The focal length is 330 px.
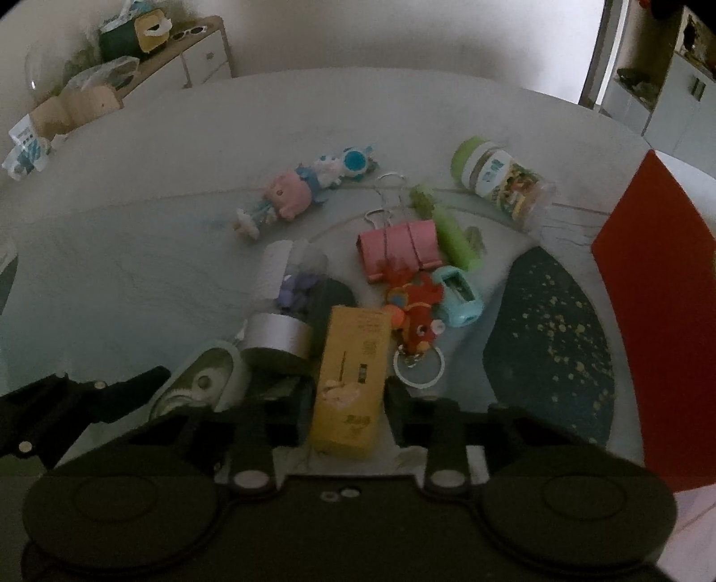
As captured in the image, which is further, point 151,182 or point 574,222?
point 151,182

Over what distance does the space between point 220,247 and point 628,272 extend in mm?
299

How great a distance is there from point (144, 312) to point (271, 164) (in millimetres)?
173

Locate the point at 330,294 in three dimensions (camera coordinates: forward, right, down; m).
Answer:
(0.202, -0.011, -0.008)

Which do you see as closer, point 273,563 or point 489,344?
point 273,563

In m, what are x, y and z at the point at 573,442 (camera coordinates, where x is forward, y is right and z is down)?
(0.063, 0.055, 0.033)

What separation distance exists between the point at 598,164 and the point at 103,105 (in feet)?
2.700

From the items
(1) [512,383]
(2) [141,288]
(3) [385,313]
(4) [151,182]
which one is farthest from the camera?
(4) [151,182]

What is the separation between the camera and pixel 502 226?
0.233m

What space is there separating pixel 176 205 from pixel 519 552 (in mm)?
319

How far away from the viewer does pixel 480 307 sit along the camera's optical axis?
18.1cm

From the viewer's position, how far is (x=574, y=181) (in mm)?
266

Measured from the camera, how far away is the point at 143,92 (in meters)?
0.495

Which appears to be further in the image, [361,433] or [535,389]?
[535,389]

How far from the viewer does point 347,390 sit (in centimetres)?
13.2

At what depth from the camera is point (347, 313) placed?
0.154 metres

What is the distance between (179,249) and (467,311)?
21.3cm

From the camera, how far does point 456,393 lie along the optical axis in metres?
0.172

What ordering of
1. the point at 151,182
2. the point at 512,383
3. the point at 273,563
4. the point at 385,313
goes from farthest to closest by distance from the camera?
the point at 151,182
the point at 512,383
the point at 385,313
the point at 273,563

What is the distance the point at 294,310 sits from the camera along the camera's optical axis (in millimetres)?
168

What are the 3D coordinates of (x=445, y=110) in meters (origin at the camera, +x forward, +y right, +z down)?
(0.329, 0.112, -0.230)

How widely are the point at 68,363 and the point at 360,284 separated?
0.233m

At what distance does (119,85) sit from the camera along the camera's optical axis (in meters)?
0.449
